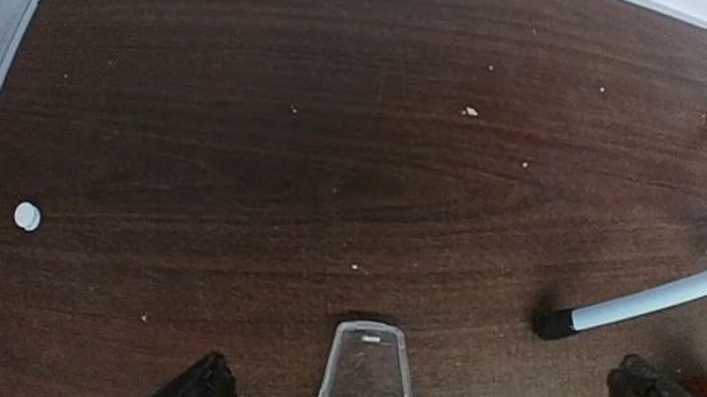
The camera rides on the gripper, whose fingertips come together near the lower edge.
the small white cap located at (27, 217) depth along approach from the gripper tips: 4.1 inches
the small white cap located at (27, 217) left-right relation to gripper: left
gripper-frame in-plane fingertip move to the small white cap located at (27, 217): left: 9.6 inches, then down: 1.3 inches
